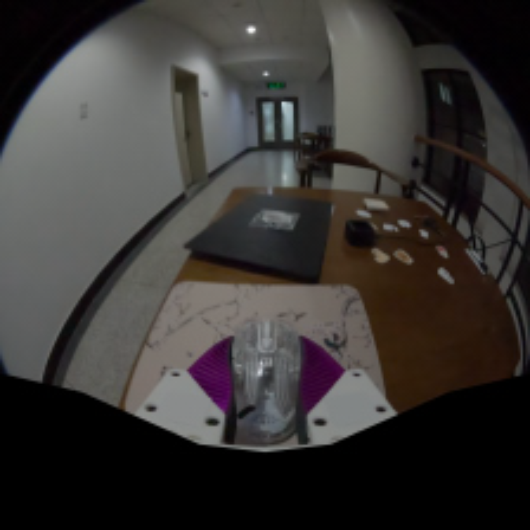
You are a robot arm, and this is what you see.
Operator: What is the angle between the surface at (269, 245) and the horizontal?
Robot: 2°.
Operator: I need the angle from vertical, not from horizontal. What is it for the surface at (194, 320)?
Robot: 89°.
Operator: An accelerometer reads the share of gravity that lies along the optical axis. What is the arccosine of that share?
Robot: 52°.
